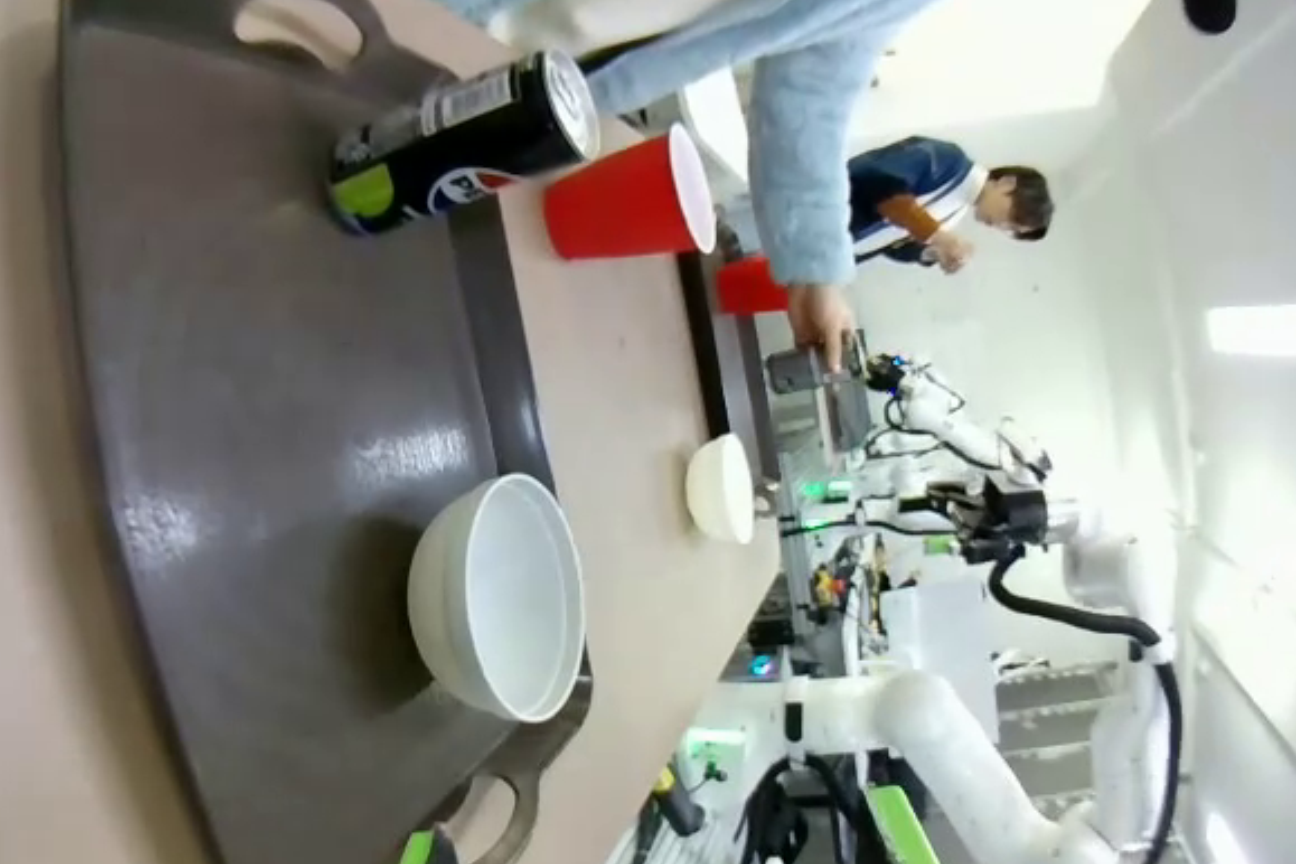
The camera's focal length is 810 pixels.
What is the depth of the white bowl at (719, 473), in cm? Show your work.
Physical size: about 9.9 cm
Edges: (719, 437), (719, 538)
Apparent size = 538 - 437 = 101 px
Depth = focal length * physical size / apparent size = 810 * 9.9 / 101 = 79.4 cm
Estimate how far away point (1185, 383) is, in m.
3.17
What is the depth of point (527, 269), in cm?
52.7
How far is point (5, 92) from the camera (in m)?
0.17
